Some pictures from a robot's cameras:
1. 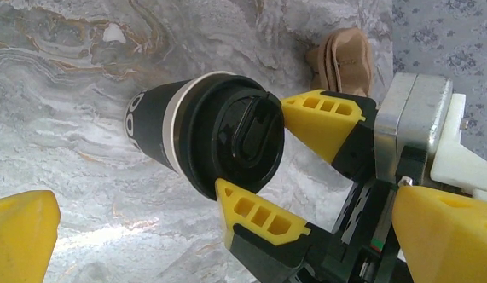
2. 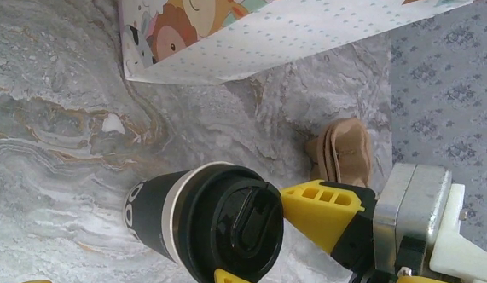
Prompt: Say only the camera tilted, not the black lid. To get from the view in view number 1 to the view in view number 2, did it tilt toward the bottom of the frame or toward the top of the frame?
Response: Toward the top of the frame

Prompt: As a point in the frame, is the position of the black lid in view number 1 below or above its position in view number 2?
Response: Above

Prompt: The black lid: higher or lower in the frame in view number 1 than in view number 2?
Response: Higher

